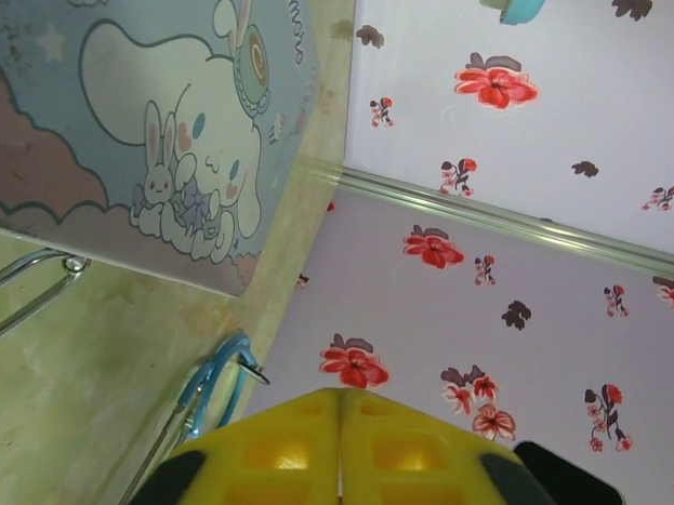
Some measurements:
The distance between the lens and pixel <302, 94> is 20.9 cm.
The estimated depth of pixel <70, 14> from the camera is 7.3 cm.
Measured from the camera, the closer of pixel <358, 265> and pixel <16, 202> is pixel <16, 202>.
Measured from the camera, pixel <290, 29> is 17.0 cm away.
The z-distance from the camera to pixel <550, 367> is 73.0 cm.
